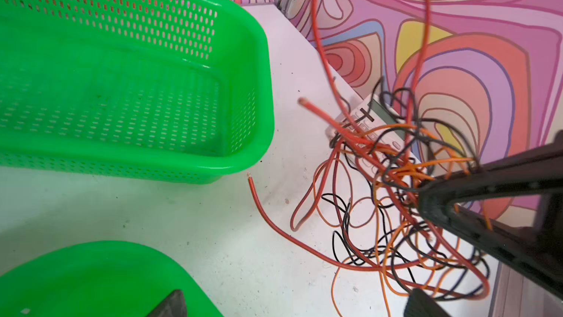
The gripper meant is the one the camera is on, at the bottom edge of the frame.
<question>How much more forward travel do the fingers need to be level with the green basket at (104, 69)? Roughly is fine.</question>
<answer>28 centimetres.</answer>
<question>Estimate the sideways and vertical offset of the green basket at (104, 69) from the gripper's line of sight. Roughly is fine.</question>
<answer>25 centimetres left; 4 centimetres up.</answer>
